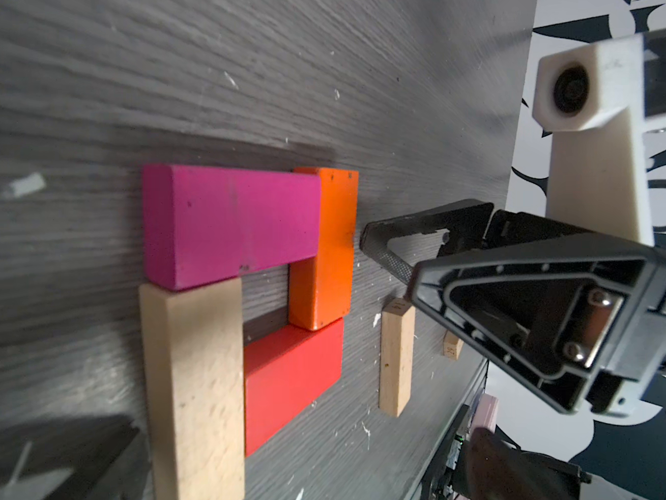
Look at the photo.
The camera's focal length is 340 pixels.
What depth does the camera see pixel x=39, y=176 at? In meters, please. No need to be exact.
Close to 0.06m.

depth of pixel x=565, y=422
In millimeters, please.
The camera is 682mm from pixel x=565, y=422.

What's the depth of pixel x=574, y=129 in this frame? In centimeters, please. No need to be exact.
Somewhere near 16cm.

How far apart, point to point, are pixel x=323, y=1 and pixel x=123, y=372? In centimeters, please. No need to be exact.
approx 14cm

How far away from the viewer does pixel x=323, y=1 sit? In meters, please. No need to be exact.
I'd estimate 0.13m.

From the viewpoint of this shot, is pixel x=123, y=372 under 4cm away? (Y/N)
N.

